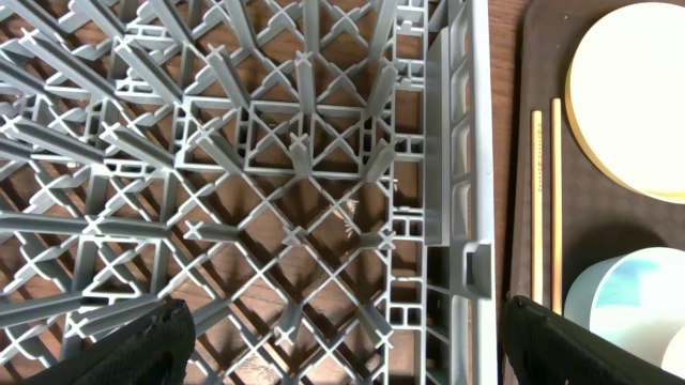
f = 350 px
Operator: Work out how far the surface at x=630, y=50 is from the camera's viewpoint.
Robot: The surface at x=630, y=50 sits about 13 in away.
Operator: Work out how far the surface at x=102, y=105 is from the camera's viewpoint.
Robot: The surface at x=102, y=105 sits about 11 in away.
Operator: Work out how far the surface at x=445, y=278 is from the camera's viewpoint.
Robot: The surface at x=445, y=278 sits about 10 in away.
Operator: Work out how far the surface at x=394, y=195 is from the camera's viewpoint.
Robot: The surface at x=394, y=195 sits about 11 in away.
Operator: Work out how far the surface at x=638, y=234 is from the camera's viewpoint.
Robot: The surface at x=638, y=234 sits about 12 in away.
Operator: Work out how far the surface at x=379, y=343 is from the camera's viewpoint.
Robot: The surface at x=379, y=343 sits about 9 in away.
